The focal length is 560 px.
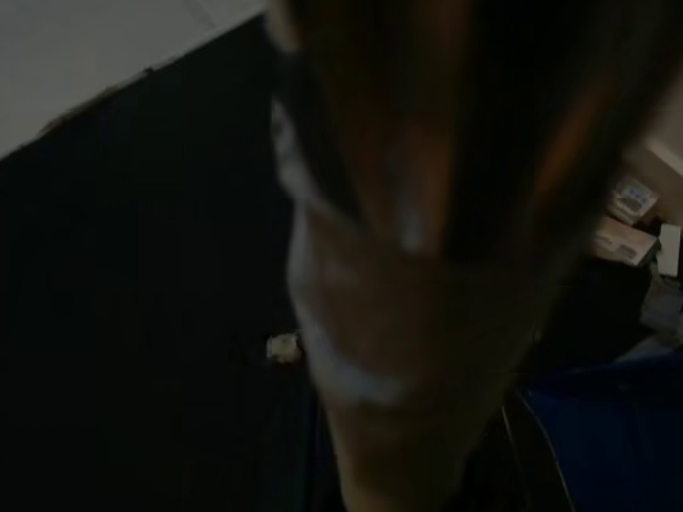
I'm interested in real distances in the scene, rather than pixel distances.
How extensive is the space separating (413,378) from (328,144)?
2.7cm

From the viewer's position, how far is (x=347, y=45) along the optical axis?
0.199ft

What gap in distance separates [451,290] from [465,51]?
0.105ft

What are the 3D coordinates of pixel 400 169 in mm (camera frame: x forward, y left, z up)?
(70, -7, 11)

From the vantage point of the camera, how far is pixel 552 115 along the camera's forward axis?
0.262 ft

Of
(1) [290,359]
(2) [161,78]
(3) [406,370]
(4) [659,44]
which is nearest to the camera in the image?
(3) [406,370]

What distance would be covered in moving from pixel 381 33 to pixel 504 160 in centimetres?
2.9

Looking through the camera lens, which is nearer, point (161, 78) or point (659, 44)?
point (659, 44)

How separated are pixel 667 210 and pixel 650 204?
2.7 centimetres

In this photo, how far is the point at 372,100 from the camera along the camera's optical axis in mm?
64

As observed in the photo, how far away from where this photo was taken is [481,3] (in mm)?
72

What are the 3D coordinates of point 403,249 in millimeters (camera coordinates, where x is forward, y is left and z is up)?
(61, -7, 1)

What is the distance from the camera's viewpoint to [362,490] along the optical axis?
6.2 cm

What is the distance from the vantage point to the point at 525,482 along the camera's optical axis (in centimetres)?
6.8

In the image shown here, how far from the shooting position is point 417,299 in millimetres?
61

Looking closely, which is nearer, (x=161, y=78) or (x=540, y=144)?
(x=540, y=144)

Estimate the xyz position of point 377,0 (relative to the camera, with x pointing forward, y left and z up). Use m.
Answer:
(0.062, -0.004, 0.028)

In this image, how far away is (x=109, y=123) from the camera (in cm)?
97.8

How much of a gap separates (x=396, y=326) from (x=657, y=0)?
0.199ft

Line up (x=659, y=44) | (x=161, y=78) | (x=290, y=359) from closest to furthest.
(x=659, y=44) < (x=290, y=359) < (x=161, y=78)

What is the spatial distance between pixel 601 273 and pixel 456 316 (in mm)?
752

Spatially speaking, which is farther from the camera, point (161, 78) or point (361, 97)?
point (161, 78)

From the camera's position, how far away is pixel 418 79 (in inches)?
2.67
